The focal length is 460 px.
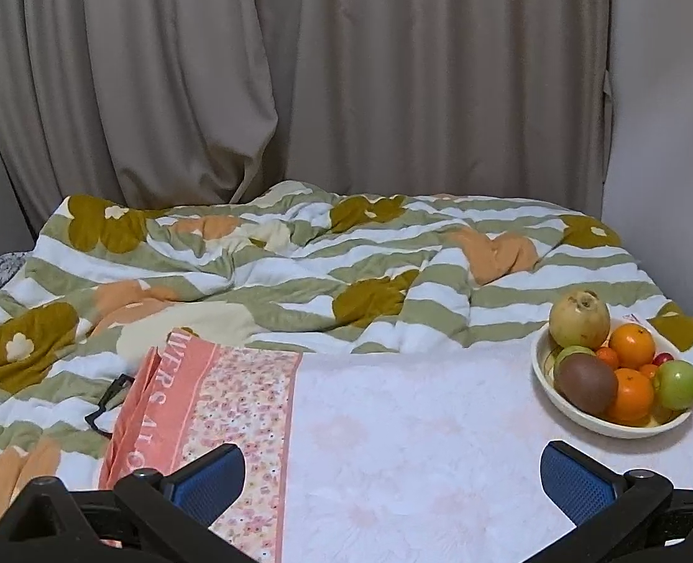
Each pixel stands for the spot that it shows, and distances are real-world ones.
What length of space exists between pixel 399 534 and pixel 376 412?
14.0 cm

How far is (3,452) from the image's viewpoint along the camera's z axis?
2.116 feet

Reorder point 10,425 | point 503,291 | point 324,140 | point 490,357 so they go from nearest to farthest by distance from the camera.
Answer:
point 490,357 < point 10,425 < point 503,291 < point 324,140

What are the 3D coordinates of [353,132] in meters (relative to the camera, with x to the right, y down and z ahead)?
(0.018, -0.501, 1.509)

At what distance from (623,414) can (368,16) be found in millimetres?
1332

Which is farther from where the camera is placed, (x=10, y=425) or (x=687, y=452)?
(x=10, y=425)

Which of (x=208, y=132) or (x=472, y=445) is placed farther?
(x=208, y=132)

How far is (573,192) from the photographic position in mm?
1533

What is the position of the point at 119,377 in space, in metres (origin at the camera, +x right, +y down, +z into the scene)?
(-0.435, 0.168, 0.797)

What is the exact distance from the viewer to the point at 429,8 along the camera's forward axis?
124.8 cm

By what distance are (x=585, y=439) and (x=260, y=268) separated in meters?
0.81

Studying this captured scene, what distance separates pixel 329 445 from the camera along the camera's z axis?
420 mm

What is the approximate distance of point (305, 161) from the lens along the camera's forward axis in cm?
152.0

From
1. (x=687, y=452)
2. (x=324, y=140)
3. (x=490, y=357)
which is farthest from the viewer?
(x=324, y=140)

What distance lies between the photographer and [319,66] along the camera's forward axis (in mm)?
1342

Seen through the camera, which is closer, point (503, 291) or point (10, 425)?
point (10, 425)

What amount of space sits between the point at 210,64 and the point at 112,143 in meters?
0.41

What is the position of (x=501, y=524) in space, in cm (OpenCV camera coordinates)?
(12.5, 19.7, 32.7)

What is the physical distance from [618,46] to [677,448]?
1344 millimetres

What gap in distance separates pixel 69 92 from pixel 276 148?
0.76 meters

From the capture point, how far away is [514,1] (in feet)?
4.00

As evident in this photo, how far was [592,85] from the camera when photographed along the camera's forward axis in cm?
127.9

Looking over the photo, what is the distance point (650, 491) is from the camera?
0.255ft
